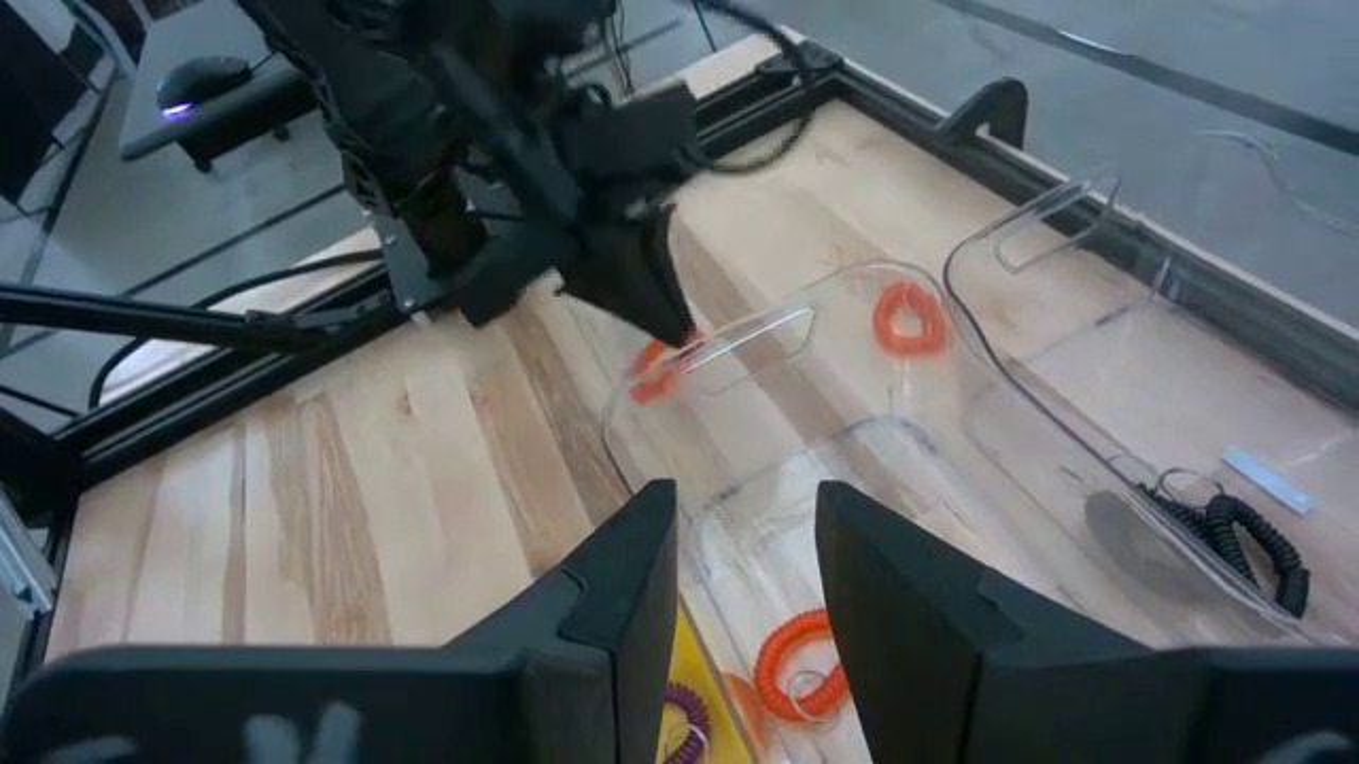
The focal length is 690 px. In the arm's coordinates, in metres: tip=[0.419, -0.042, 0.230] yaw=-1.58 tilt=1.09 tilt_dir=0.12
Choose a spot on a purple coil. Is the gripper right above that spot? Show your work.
Purple coil: at (682, 697)
Going straight down, the gripper lands: below the image
Gap right in the image ~ -0.068 m
Gap up in the image ~ 0.043 m
Image right, in the arm's axes = (cos(yaw), sin(yaw)) = (cos(-1.58), sin(-1.58)) = (-0.009, -1.000)
Image up, in the arm's axes = (-sin(yaw), cos(yaw)) = (1.000, -0.009)
Move = gap right * image right + gap up * image up = -0.068 * (-0.009, -1.000) + 0.043 * (1.000, -0.009) = (0.044, 0.068) m
New position = tip + move = (0.419, -0.042) + (0.044, 0.068) = (0.463, 0.026) m
Length of the move = sqrt(0.044**2 + 0.068**2) = 0.081 m
Lined up (within 0.02 m)? 0.081 >= 0.02, so no
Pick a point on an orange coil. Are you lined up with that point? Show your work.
Orange coil: at (903, 296)
Going straight down, the gripper lands: below the image
Gap right in the image ~ 0.080 m
Gap up in the image ~ 0.284 m
Image right, in the arm's axes = (cos(yaw), sin(yaw)) = (cos(-1.58), sin(-1.58)) = (-0.009, -1.000)
Image up, in the arm's axes = (-sin(yaw), cos(yaw)) = (1.000, -0.009)
Move = gap right * image right + gap up * image up = 0.080 * (-0.009, -1.000) + 0.284 * (1.000, -0.009) = (0.283, -0.083) m
New position = tip + move = (0.419, -0.042) + (0.283, -0.083) = (0.702, -0.125) m
Length of the move = sqrt(0.283**2 + (-0.083)**2) = 0.295 m
Lined up (within 0.02 m)? 0.295 >= 0.02, so no
